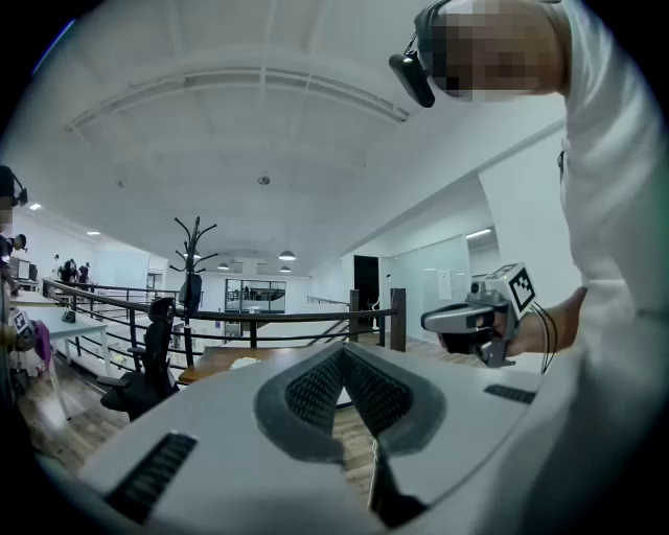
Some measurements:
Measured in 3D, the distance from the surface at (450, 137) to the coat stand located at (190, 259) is 8.0 ft.
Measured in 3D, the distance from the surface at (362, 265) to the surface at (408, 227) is 5.8 ft.
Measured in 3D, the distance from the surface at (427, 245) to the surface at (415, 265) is 2.1 ft.
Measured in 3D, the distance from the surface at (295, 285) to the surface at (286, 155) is 19.7 ft.
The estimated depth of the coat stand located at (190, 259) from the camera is 2.8 ft.
